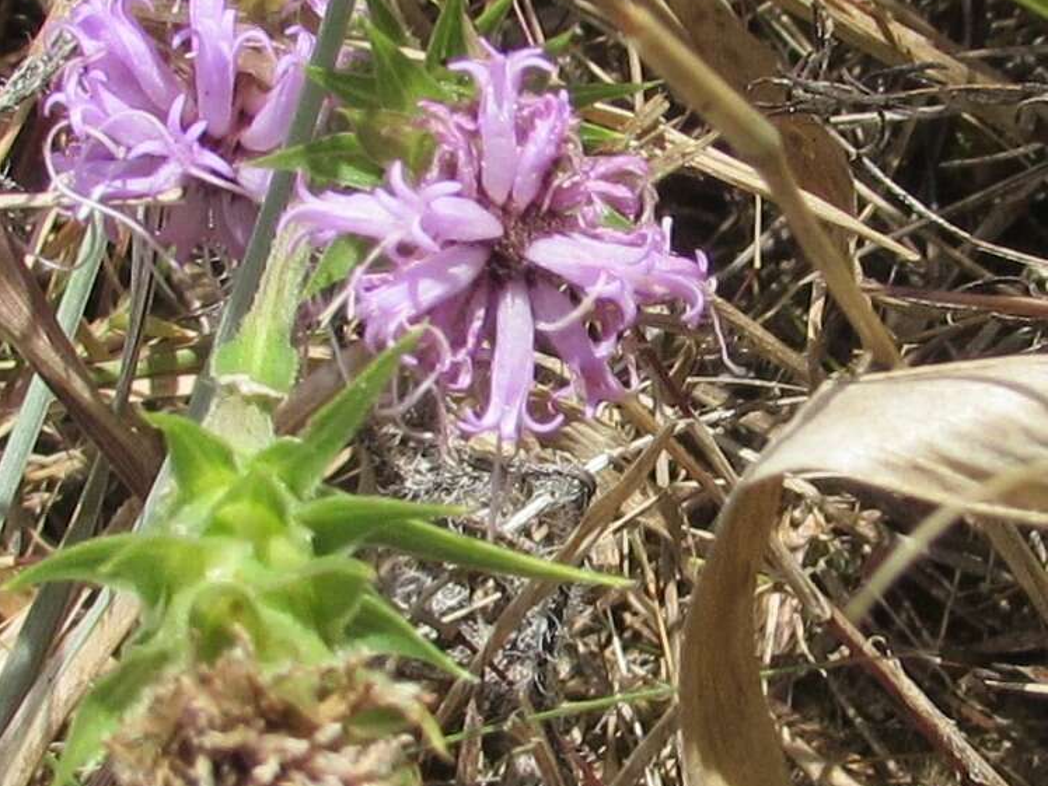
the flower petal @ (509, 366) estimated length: 1.2 cm
